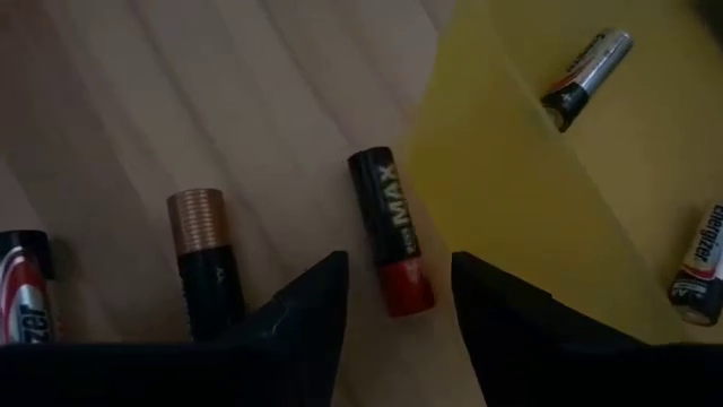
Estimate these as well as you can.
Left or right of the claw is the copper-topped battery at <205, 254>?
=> left
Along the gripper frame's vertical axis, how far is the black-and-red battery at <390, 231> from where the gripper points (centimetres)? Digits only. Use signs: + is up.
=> +1.2
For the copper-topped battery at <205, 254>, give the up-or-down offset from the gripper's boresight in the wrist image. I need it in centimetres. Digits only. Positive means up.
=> +1.1
